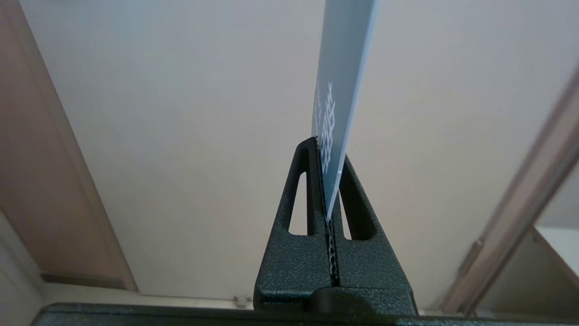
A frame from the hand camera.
the spot at pixel column 557, row 41 depth: 0.44 m
relative depth the spot at pixel column 105, row 296 wrt the spot at pixel column 491, row 98: 0.41 m
the spot at pixel column 491, row 98–the spot at pixel column 125, row 264 distance: 0.95 m
distance from camera to the spot at pixel column 160, row 243: 0.75 m
